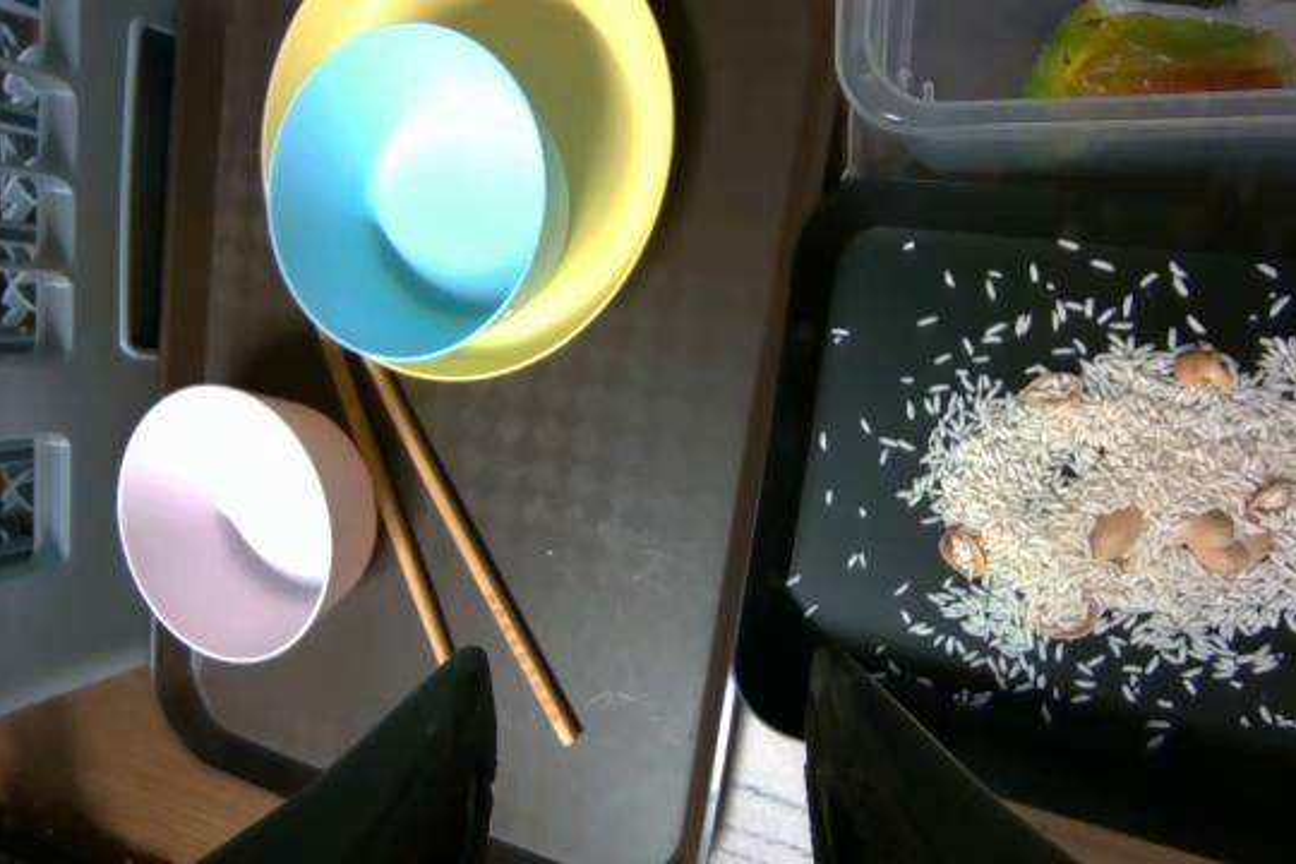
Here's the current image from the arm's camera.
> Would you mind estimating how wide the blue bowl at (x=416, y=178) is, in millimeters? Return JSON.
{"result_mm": 114}
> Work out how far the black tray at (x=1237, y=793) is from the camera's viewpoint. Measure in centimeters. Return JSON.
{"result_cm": 26}
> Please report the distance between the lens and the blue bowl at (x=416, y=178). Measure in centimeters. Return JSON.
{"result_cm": 33}
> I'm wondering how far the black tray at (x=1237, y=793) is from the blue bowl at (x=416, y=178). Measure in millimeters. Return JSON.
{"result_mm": 377}
